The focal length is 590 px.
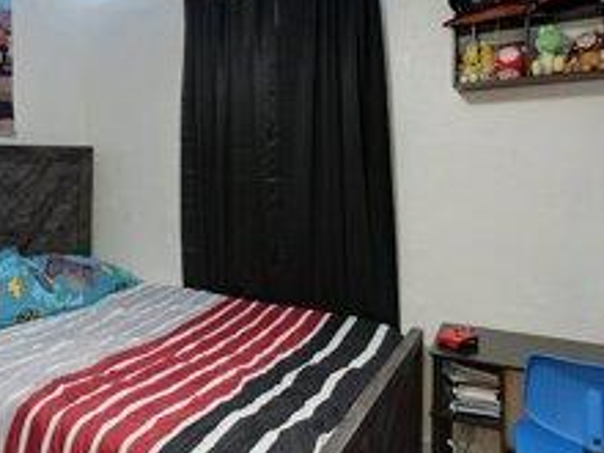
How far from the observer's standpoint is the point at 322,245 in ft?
9.55

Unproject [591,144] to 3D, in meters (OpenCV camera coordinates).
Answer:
(1.11, -0.35, 2.52)

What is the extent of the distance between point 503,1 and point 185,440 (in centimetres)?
204

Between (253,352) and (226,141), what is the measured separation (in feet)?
3.89

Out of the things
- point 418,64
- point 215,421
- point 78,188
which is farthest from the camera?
point 78,188

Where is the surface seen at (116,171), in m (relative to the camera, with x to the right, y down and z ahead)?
(-1.17, -0.35, 3.46)

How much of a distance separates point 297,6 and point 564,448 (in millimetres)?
2120

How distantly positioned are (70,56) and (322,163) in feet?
5.70

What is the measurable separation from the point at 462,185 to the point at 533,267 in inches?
17.2

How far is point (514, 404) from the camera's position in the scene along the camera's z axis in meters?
2.54

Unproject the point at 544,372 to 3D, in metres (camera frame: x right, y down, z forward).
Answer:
(0.69, 0.41, 1.93)

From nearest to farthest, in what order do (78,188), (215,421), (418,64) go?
(215,421), (418,64), (78,188)

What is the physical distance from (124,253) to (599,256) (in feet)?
8.00

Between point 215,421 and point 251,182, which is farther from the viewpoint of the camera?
point 251,182

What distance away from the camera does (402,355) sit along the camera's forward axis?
93.7 inches

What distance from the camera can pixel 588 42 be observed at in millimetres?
2370

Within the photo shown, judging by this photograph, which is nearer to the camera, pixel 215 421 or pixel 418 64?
pixel 215 421

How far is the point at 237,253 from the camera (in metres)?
3.11

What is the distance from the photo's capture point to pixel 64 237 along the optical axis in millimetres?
3282

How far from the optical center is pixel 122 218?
11.4 ft

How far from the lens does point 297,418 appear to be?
1.86m

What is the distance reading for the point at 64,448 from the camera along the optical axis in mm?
1695
